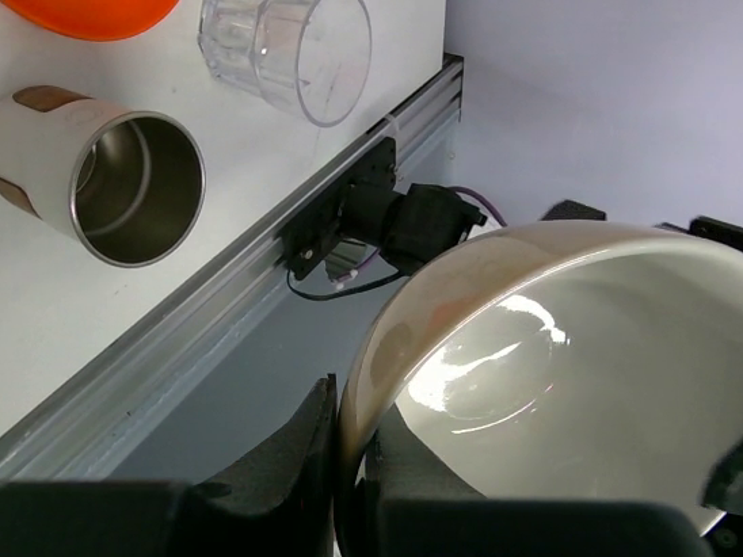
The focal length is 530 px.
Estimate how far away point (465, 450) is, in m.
0.180
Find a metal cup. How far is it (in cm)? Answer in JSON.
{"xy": [106, 172], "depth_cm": 30.2}
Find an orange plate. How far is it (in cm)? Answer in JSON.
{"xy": [79, 19], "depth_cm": 26.4}
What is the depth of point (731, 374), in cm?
14.5
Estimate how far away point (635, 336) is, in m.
0.163
